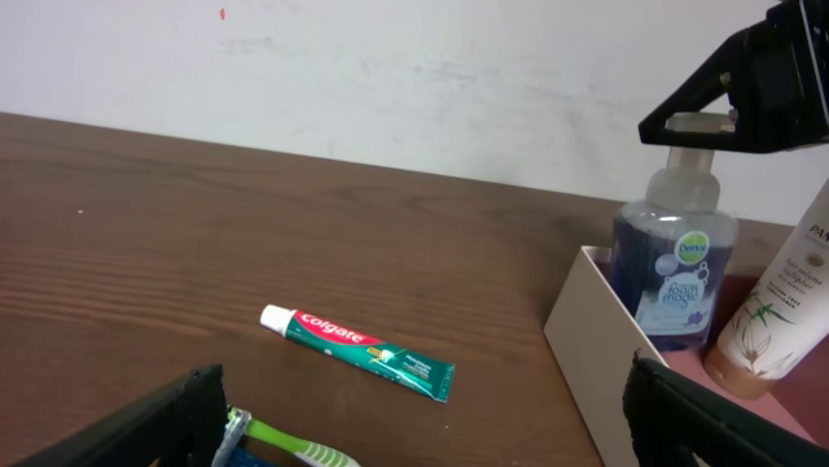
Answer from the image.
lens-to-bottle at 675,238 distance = 27.8 centimetres.
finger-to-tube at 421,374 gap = 21.2 centimetres.
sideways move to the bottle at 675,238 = 17.1 centimetres right.
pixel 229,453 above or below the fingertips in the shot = Below.
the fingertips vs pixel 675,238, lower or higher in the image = Lower.
